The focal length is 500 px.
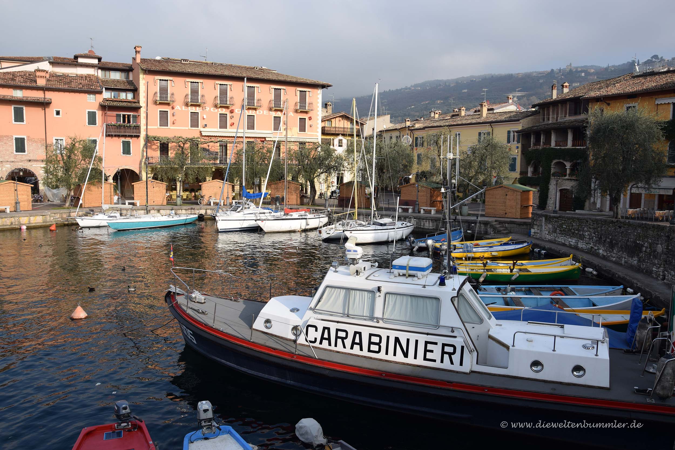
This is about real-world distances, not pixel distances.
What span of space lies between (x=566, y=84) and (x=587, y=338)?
50.3 m

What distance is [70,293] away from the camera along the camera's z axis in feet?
64.0

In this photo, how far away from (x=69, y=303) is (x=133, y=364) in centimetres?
681

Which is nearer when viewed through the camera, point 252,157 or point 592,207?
point 592,207

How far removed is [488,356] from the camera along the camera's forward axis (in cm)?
1038

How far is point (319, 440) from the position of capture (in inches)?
339

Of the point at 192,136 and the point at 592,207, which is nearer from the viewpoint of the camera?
the point at 592,207

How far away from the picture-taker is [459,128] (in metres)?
59.1

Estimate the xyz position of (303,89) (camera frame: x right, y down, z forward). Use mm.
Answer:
(-4020, -16176, 59219)

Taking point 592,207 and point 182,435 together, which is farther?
point 592,207

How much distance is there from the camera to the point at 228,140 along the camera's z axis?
55719 mm

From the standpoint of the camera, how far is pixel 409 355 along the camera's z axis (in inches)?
403

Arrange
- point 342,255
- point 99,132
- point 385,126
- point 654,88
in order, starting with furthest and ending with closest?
point 385,126, point 99,132, point 654,88, point 342,255

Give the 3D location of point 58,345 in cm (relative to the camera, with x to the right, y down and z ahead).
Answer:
(-798, 346, 1416)

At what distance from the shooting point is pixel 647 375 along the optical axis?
9562mm

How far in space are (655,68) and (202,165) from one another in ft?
141

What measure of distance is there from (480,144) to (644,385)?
40.6m

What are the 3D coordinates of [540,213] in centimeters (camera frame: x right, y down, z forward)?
(1410, -77, 3438)

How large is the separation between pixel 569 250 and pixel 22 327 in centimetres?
2660

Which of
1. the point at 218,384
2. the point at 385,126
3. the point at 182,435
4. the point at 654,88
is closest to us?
the point at 182,435

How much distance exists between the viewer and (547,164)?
4600 cm

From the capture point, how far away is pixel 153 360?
1334cm

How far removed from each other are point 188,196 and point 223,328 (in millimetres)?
46461
